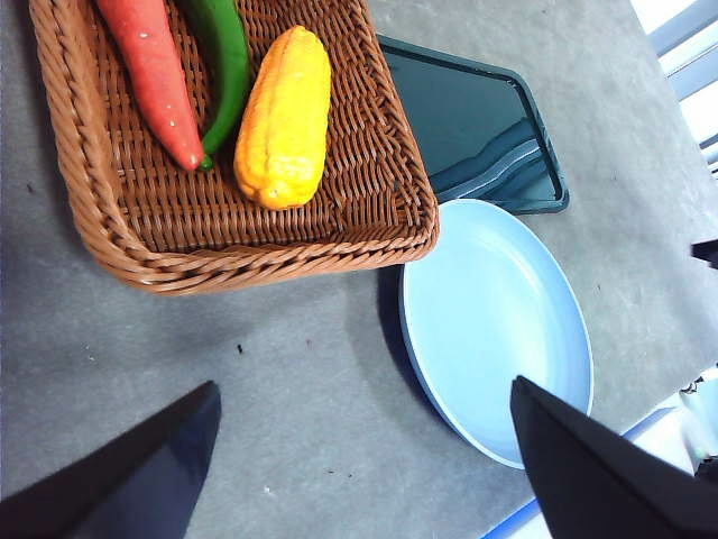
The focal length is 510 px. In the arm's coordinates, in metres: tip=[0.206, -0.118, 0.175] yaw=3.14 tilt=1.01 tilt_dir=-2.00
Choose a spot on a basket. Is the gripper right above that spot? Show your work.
Basket: pixel (173, 230)
Spot straight below the gripper: (184, 479)
Offset right in the image ≈ -0.031 m
Offset up in the image ≈ 0.118 m
Image right, in the arm's axes = (cos(yaw), sin(yaw)) = (cos(3.14), sin(3.14)) = (-1.000, 0.002)
Image up, in the arm's axes = (-sin(yaw), cos(yaw)) = (-0.002, -1.000)
Move = offset right * image right + offset up * image up = -0.031 * (-1.000, 0.002) + 0.118 * (-0.002, -1.000) = (0.031, -0.118) m
New position = tip + move = (0.206, -0.118) + (0.031, -0.118) = (0.237, -0.236) m
Length of the move = sqrt(0.031^2 + (-0.118)^2) = 0.122 m
Lined up (within 0.02 m)? 0.122 >= 0.02, so no
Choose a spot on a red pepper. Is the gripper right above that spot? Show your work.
Red pepper: pixel (138, 23)
Spot straight below the gripper: (184, 479)
Offset right in the image ≈ -0.075 m
Offset up in the image ≈ 0.206 m
Image right, in the arm's axes = (cos(yaw), sin(yaw)) = (cos(3.14), sin(3.14)) = (-1.000, 0.002)
Image up, in the arm's axes = (-sin(yaw), cos(yaw)) = (-0.002, -1.000)
Move = offset right * image right + offset up * image up = -0.075 * (-1.000, 0.002) + 0.206 * (-0.002, -1.000) = (0.075, -0.206) m
New position = tip + move = (0.206, -0.118) + (0.075, -0.206) = (0.281, -0.324) m
Length of the move = sqrt(0.075^2 + (-0.206)^2) = 0.219 m
Lined up (within 0.02 m)? 0.219 >= 0.02, so no
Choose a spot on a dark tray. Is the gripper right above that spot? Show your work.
Dark tray: pixel (475, 118)
Spot straight below the gripper: (184, 479)
Offset right in the image ≈ 0.212 m
Offset up in the image ≈ 0.333 m
Image right, in the arm's axes = (cos(yaw), sin(yaw)) = (cos(3.14), sin(3.14)) = (-1.000, 0.002)
Image up, in the arm's axes = (-sin(yaw), cos(yaw)) = (-0.002, -1.000)
Move = offset right * image right + offset up * image up = 0.212 * (-1.000, 0.002) + 0.333 * (-0.002, -1.000) = (-0.213, -0.333) m
New position = tip + move = (0.206, -0.118) + (-0.213, -0.333) = (-0.007, -0.451) m
Length of the move = sqrt((-0.213)^2 + (-0.333)^2) = 0.395 m
Lined up (within 0.02 m)? 0.395 >= 0.02, so no
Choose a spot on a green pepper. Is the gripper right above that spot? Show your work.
Green pepper: pixel (215, 23)
Spot straight below the gripper: (184, 479)
Offset right in the image ≈ -0.038 m (measured in the arm's xy plane; from this camera angle, the point appears right of the landing spot)
Offset up in the image ≈ 0.237 m
Image right, in the arm's axes = (cos(yaw), sin(yaw)) = (cos(3.14), sin(3.14)) = (-1.000, 0.002)
Image up, in the arm's axes = (-sin(yaw), cos(yaw)) = (-0.002, -1.000)
Move = offset right * image right + offset up * image up = -0.038 * (-1.000, 0.002) + 0.237 * (-0.002, -1.000) = (0.038, -0.237) m
New position = tip + move = (0.206, -0.118) + (0.038, -0.237) = (0.244, -0.355) m
Length of the move = sqrt(0.038^2 + (-0.237)^2) = 0.240 m
Lined up (within 0.02 m)? 0.240 >= 0.02, so no
